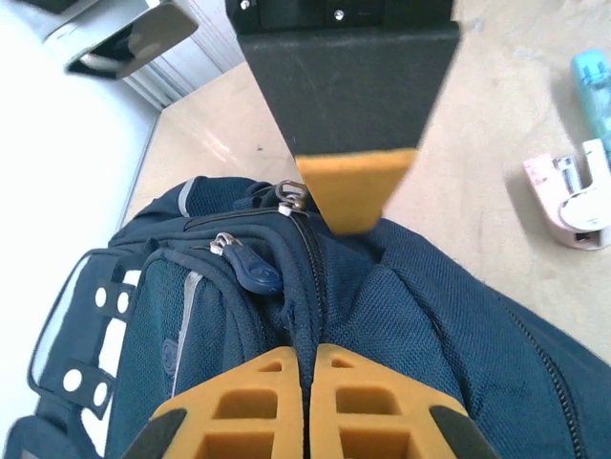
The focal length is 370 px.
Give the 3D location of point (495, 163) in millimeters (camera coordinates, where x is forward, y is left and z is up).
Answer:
(277, -145, 47)

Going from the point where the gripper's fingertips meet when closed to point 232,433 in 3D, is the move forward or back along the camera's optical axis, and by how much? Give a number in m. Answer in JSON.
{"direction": "back", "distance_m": 0.035}

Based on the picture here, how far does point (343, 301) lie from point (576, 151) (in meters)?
0.23

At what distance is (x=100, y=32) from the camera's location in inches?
4.33

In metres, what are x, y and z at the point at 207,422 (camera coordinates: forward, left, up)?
(0.060, 0.015, -0.032)

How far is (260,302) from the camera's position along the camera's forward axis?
117mm

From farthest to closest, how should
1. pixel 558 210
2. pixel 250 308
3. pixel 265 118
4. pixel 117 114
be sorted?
pixel 117 114 → pixel 265 118 → pixel 558 210 → pixel 250 308

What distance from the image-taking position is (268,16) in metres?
0.10

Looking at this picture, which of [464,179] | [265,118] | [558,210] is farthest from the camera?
[265,118]

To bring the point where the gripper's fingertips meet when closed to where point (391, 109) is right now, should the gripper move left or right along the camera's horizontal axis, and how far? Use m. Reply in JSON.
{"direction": "right", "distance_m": 0.024}

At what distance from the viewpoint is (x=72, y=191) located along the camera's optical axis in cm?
56.0

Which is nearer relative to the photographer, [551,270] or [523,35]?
[551,270]

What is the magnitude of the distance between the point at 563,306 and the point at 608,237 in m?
0.04

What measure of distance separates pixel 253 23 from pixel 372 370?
0.09 m

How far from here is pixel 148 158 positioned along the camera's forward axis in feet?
2.02

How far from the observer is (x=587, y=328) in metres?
0.20

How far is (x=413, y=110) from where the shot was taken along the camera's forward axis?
0.338ft

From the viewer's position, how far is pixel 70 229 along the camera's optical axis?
1.773ft

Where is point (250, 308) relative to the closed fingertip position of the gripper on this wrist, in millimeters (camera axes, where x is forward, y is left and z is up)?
(18, 16, 10)

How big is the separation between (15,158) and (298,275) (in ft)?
1.85

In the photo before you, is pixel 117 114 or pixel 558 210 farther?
pixel 117 114

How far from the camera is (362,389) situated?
71 millimetres

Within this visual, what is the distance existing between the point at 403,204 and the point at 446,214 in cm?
3.7

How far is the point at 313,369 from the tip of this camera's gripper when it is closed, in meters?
0.02

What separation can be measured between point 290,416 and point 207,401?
0.02 meters

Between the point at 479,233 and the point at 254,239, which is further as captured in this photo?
the point at 479,233

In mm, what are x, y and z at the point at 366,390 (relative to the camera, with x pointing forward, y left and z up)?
(71, -12, -31)
